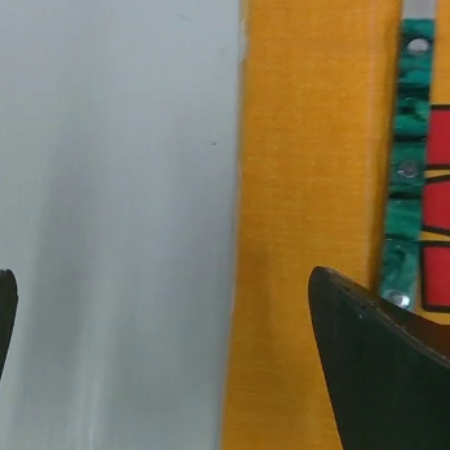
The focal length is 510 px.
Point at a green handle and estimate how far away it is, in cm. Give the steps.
Location: (406, 171)
Edge pixels: (390, 161), (425, 164)
Apparent span = √((425 - 390)² + (164 - 161)²) = 35 px
True span ≈ 1.2 cm
Distance = focal length × true span / apparent span = 510 × 1.2 / 35 = 17.5 cm
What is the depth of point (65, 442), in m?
0.190
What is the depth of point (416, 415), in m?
0.086
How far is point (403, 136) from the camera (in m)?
0.183
